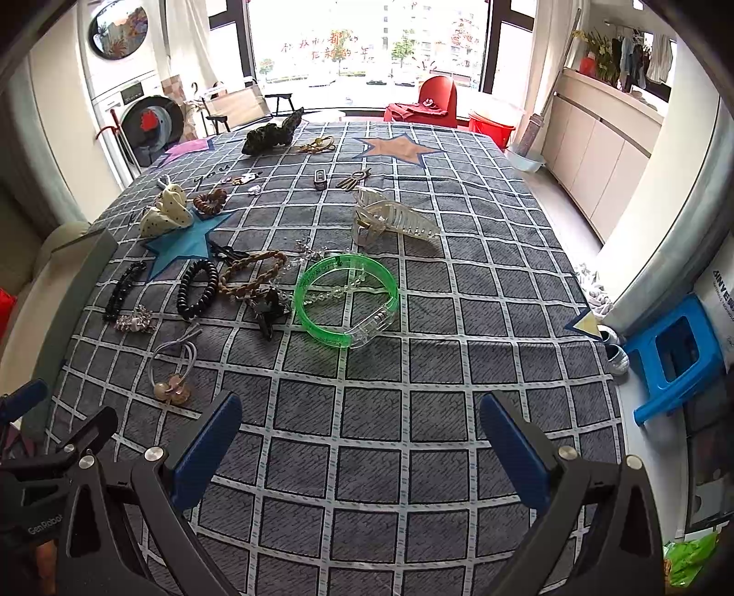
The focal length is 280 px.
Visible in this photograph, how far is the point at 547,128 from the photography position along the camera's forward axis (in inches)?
51.51

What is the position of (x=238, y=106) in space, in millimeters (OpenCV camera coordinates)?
(-734, -1266, 1268)

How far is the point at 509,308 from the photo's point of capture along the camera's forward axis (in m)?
0.211

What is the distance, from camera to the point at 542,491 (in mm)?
55

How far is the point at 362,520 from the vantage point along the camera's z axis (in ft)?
0.426

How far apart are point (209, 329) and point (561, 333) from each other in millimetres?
292

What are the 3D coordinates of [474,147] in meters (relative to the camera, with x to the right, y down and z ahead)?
(0.208, -0.299, 0.416)

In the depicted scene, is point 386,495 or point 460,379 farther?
point 460,379

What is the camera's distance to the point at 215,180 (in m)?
0.355

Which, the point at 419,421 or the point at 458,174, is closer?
the point at 419,421

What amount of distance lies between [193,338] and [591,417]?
320mm

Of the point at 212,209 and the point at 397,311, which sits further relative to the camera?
the point at 212,209

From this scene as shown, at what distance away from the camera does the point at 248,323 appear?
208 millimetres

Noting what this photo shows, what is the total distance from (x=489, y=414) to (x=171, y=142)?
211.8 cm

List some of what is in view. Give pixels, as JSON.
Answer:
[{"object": "blue stool", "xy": [674, 352]}, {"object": "green bangle", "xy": [346, 298]}]

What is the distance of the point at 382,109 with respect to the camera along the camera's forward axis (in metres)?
1.658

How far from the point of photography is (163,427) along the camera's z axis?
156mm

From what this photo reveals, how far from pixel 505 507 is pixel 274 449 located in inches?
5.89
